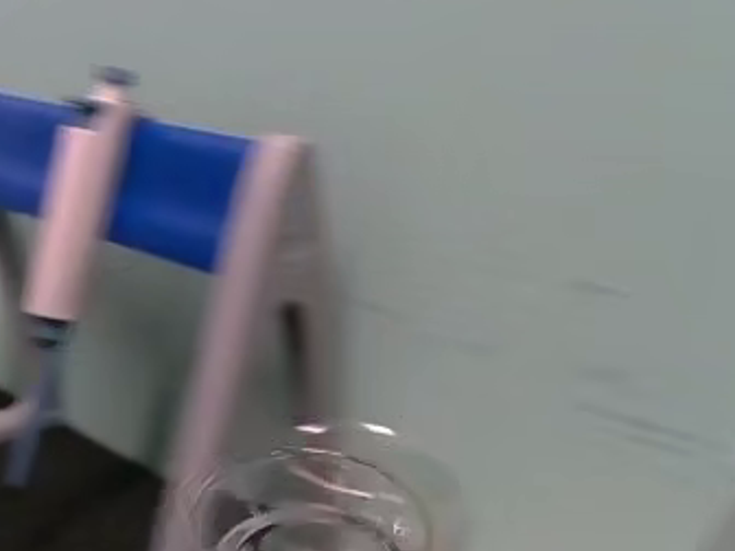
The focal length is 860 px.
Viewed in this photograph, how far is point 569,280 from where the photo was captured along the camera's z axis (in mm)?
437

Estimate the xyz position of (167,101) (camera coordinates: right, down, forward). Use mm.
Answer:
(-134, -116, 570)

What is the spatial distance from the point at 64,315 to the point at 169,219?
7.7 centimetres

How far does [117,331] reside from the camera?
634mm

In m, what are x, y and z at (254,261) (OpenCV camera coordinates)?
(-0.053, -0.006, 0.402)

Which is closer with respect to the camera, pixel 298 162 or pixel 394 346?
pixel 298 162

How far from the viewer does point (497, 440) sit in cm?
47.0

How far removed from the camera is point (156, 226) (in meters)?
0.443

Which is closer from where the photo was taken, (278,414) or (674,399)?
(674,399)

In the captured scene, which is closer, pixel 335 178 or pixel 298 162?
pixel 298 162

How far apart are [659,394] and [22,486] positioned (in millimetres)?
420

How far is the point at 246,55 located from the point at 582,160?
0.718 ft

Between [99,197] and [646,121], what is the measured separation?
0.887 ft

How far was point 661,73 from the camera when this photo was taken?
0.400 m

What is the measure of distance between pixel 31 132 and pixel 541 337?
0.316m

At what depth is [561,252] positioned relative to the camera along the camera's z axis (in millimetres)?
437

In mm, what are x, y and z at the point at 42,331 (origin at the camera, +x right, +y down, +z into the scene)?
(-175, 30, 446)

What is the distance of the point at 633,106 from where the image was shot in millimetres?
408

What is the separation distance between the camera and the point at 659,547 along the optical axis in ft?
1.410

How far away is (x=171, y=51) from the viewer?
56.3 cm

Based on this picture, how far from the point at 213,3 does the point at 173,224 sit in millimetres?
174
